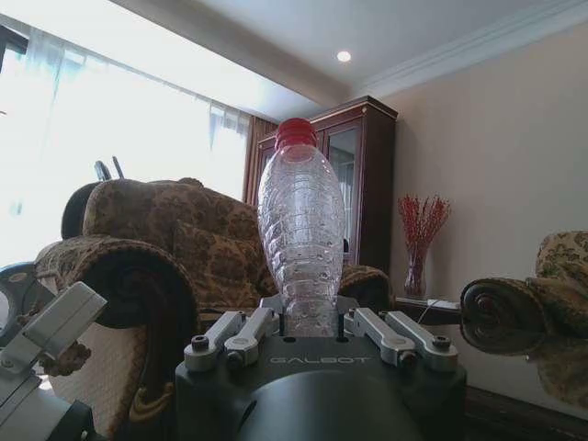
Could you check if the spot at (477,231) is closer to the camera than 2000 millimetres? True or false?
False.
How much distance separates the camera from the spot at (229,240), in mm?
1673 millimetres.
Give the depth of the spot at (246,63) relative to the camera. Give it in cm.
304.4 centimetres.
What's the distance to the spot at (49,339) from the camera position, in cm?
21.4 centimetres.
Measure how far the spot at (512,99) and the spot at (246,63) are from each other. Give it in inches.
80.7 inches.
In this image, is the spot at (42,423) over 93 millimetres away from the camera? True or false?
True.
